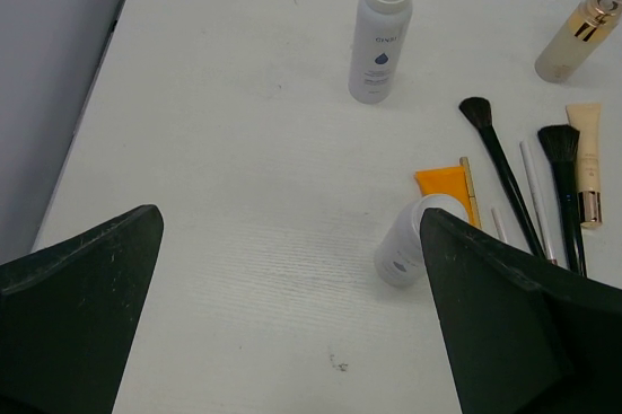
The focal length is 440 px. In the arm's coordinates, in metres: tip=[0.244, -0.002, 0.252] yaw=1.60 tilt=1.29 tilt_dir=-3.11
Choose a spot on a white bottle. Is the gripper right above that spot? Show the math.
White bottle: at (385, 2)
Where the gripper would land: (306, 298)
Offset right in the picture ~ 0.059 m
Offset up in the picture ~ 0.187 m
Picture right, in the arm's axes = (cos(yaw), sin(yaw)) = (cos(1.60), sin(1.60)) = (-0.029, 1.000)
Picture up, in the arm's axes = (-sin(yaw), cos(yaw)) = (-1.000, -0.029)
Move = offset right * picture right + offset up * picture up = 0.059 * (-0.029, 1.000) + 0.187 * (-1.000, -0.029) = (-0.189, 0.054) m
Goal = tip + move = (0.244, -0.002) + (-0.189, 0.054) = (0.055, 0.052) m
Length of the move = sqrt((-0.189)**2 + 0.054**2) = 0.197 m
Lined up (within 0.02 m)? 0.197 >= 0.02, so no
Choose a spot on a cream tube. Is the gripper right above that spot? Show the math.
Cream tube: at (584, 115)
Where the gripper would land: (306, 298)
Offset right in the picture ~ 0.268 m
Offset up in the picture ~ 0.168 m
Picture right, in the arm's axes = (cos(yaw), sin(yaw)) = (cos(1.60), sin(1.60)) = (-0.029, 1.000)
Picture up, in the arm's axes = (-sin(yaw), cos(yaw)) = (-1.000, -0.029)
Move = offset right * picture right + offset up * picture up = 0.268 * (-0.029, 1.000) + 0.168 * (-1.000, -0.029) = (-0.176, 0.263) m
Goal = tip + move = (0.244, -0.002) + (-0.176, 0.263) = (0.068, 0.261) m
Length of the move = sqrt((-0.176)**2 + 0.263**2) = 0.316 m
Lined up (within 0.02 m)? 0.316 >= 0.02, so no
